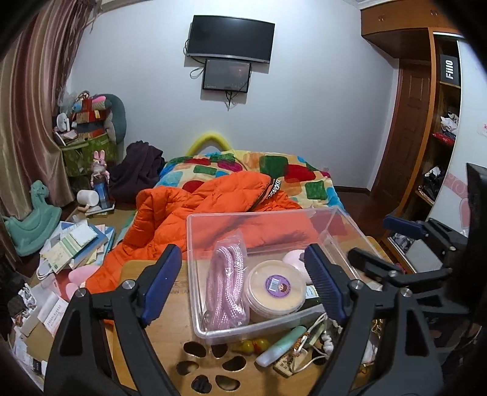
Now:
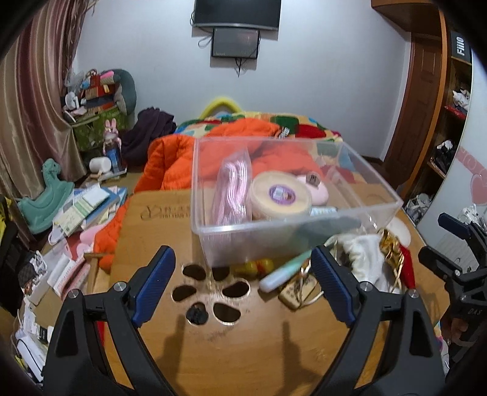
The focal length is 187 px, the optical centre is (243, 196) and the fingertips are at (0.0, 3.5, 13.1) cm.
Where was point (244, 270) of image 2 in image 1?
[241, 349]
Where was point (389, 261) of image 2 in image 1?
[375, 331]
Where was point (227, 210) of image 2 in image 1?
[226, 309]
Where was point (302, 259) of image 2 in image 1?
[294, 336]
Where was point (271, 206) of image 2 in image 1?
[267, 304]
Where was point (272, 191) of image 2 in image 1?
[268, 283]
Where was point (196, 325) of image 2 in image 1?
[201, 393]
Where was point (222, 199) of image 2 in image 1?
[219, 293]
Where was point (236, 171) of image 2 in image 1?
[232, 261]
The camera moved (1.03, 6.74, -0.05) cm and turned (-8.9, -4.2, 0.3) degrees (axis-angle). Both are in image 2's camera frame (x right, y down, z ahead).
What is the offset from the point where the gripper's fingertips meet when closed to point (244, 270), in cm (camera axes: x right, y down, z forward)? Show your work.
Same point in image 1: (241, 349)
Lens distortion: too large to triangulate
Depth by eye ≈ 18.2 cm
Right of the camera ≈ 0.1 cm
Down from the camera ≈ 7.6 cm
Offset = (right, down, depth) - fingertips = (0.1, 7.6, 18.2) - (0.0, 3.5, 13.1) = (0.1, 4.1, 5.1) cm
Between the fingers? no
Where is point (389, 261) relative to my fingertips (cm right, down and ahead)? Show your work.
Same point in image 1: (375, 331)
Lens distortion: too large to triangulate
Depth by eye ≈ 15.0 cm
Right of the camera ≈ 16.0 cm
Down from the camera ≈ 7.1 cm
Offset = (right, down, depth) - fingertips = (16.0, 7.1, 15.0) - (0.0, 3.5, 13.1) = (16.0, 3.6, 1.9) cm
Between the fingers? no
